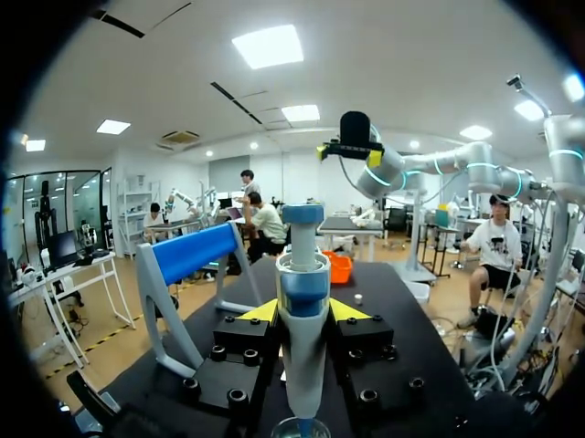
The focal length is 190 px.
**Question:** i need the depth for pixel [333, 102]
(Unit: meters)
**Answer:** The camera is 2.613 m from pixel [333, 102].

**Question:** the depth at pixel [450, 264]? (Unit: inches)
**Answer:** 107.7 in, roughly.

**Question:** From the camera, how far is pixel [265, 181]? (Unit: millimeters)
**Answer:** 5742 mm or so.

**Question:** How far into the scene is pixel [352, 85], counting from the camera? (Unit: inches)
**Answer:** Close to 79.6 in.

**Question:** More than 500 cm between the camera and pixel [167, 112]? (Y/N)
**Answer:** N

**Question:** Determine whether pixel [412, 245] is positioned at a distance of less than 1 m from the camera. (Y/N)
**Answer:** N

